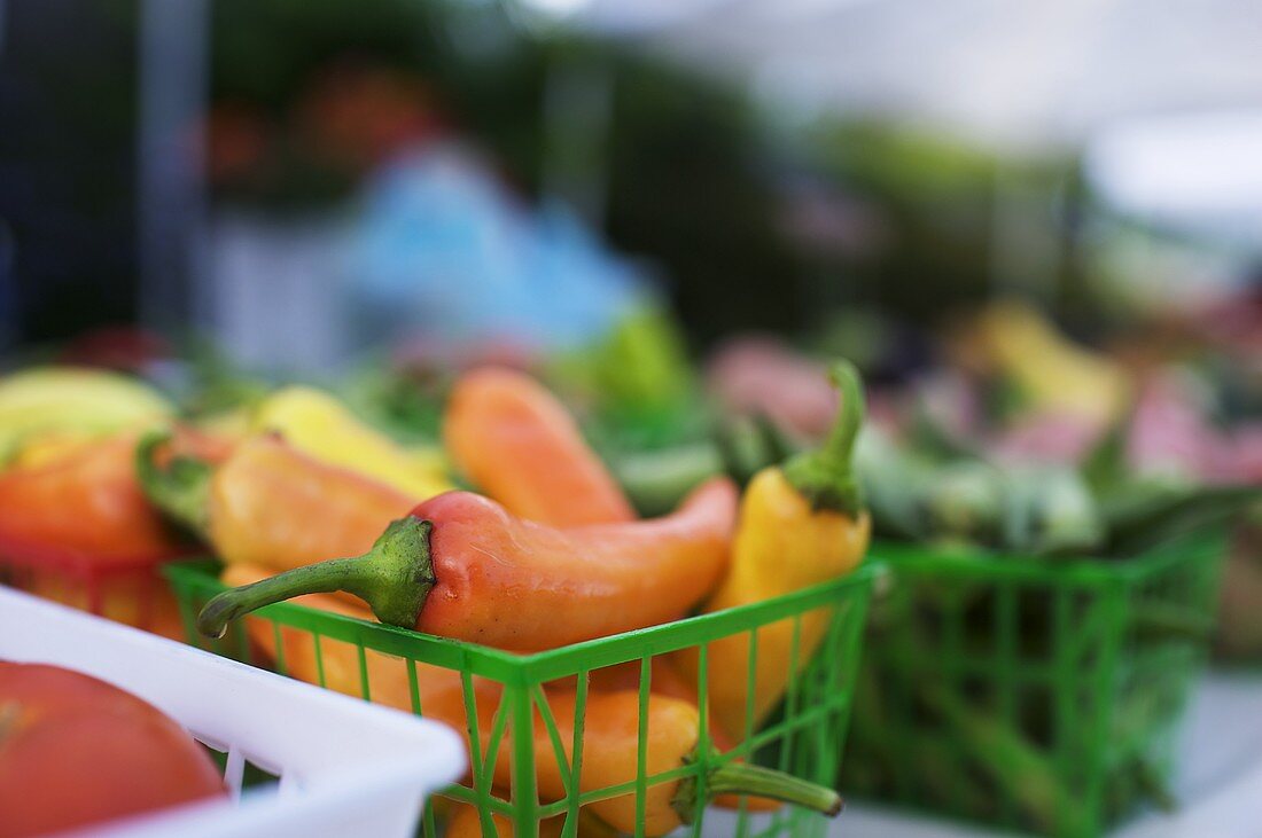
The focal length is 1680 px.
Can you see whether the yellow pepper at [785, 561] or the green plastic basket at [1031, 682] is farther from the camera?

green plastic basket

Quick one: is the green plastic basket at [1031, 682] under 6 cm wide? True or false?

False

